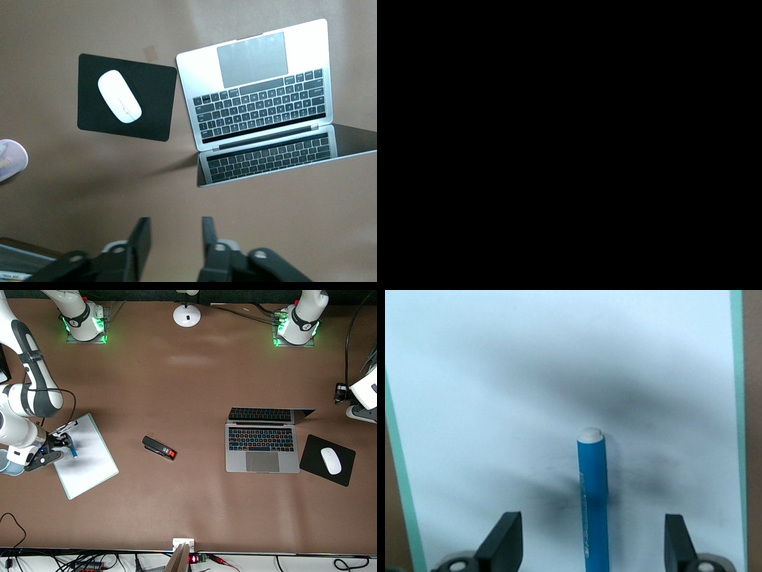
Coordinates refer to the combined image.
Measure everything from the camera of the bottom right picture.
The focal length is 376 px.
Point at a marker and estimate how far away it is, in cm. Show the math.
Pixel: (591, 501)
Edge pixels: (582, 521), (607, 520)
Apparent size = √((607 − 582)² + (521 − 520)²) = 25 px
Actual size ≈ 1.5 cm
Distance = focal length × actual size / apparent size = 376 × 1.5 / 25 = 22.6 cm
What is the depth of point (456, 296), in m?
0.218
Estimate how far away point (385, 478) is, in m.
0.240
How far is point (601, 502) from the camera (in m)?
0.221
